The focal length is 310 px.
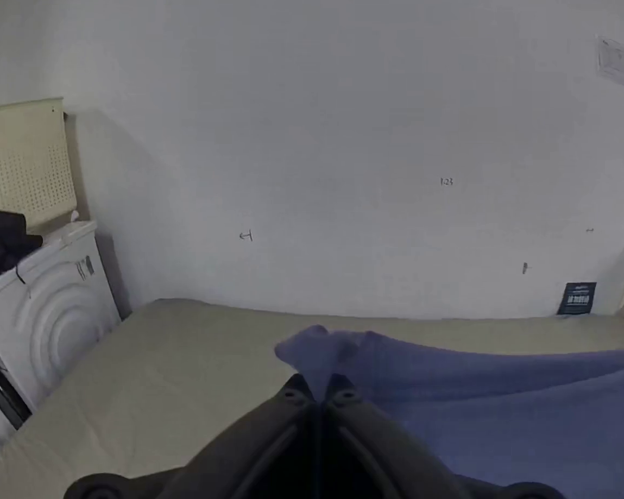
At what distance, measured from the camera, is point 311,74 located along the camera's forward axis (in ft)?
2.605

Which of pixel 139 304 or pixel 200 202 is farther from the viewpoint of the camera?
pixel 139 304

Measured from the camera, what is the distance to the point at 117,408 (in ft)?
2.034

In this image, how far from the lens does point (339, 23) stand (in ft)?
2.365

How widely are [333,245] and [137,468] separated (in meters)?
0.825

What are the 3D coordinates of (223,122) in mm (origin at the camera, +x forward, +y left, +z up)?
(884, 277, 393)

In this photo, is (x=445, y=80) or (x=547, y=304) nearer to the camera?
(x=445, y=80)

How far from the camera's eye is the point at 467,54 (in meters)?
0.699

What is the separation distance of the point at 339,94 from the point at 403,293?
26.41 inches

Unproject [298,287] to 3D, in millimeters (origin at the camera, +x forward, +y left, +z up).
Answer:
(1062, 45, -132)

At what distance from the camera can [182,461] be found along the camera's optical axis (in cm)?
51.2

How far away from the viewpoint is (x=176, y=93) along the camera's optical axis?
864 mm

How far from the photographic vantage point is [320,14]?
0.716 metres

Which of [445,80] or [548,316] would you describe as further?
[548,316]

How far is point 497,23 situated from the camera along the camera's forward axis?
2.095 ft

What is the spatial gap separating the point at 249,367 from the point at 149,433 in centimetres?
32.6

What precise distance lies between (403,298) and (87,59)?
1.503 m

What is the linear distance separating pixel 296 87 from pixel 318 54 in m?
0.119

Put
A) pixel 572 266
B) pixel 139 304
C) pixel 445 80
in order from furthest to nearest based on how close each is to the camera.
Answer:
1. pixel 139 304
2. pixel 572 266
3. pixel 445 80

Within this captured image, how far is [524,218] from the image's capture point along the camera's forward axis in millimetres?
854

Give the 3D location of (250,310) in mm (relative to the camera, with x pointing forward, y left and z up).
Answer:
(1079, 221, -220)

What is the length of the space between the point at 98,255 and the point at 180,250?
34.1 cm

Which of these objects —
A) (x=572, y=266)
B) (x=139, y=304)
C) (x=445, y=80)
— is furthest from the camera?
(x=139, y=304)
